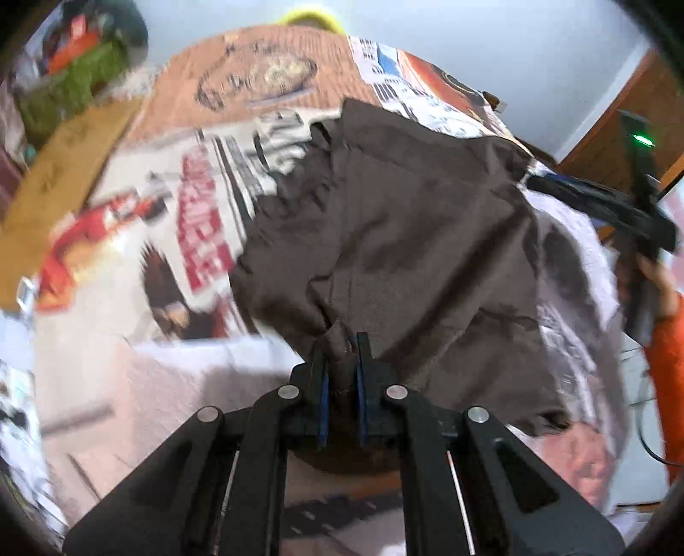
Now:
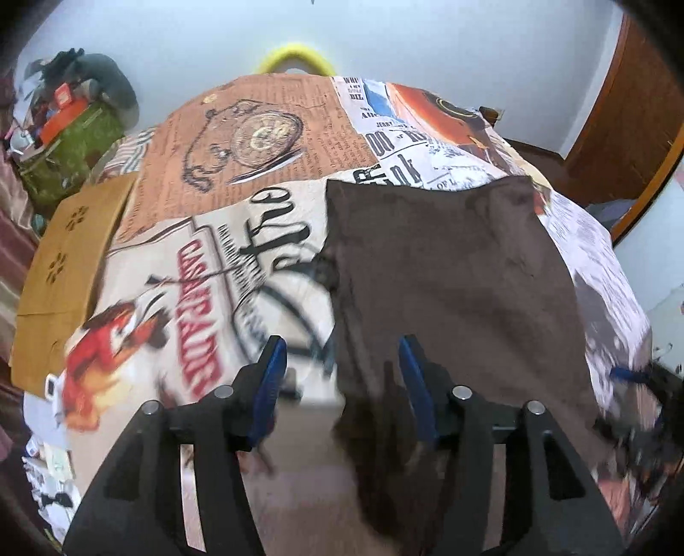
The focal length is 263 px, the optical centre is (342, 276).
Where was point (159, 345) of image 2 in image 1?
[156, 217]
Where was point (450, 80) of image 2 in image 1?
[459, 66]
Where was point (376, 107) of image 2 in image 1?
[386, 68]
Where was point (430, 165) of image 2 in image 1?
[428, 114]
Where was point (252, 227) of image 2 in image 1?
[260, 137]
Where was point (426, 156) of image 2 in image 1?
[426, 107]
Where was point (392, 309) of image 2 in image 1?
[387, 194]
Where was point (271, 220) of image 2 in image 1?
[279, 133]
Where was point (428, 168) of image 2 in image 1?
[426, 115]
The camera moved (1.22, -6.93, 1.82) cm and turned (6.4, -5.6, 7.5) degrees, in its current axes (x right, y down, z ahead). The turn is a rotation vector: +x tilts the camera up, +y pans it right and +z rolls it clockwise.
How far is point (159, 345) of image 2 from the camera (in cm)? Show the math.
Match in image 1: (156, 217)
Lens distortion: too large to triangulate
Depth by eye ~ 18.1 cm
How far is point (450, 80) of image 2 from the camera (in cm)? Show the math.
Match in image 1: (459, 66)
Lens distortion: too large to triangulate
Depth by eye ~ 105.6 cm
